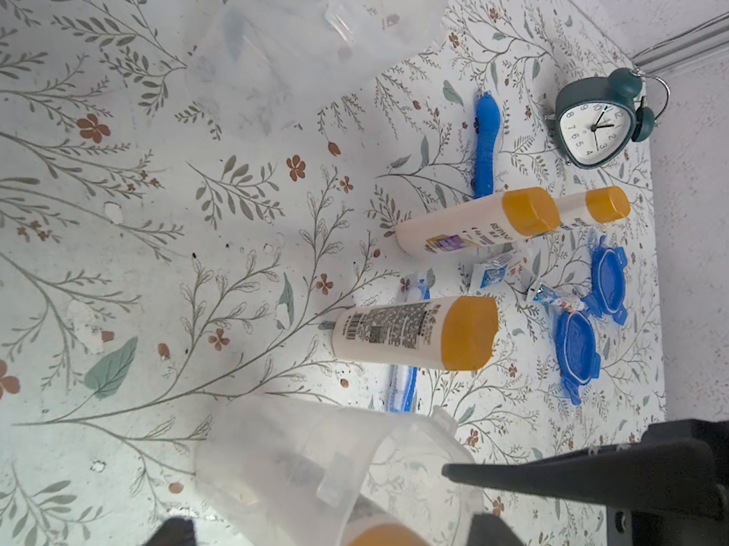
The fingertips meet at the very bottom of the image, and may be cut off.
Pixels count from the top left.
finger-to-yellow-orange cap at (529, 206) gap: 24.2 cm
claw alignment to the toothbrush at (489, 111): 14.0 cm right / 3.3 cm up
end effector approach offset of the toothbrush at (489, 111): 39.5 cm
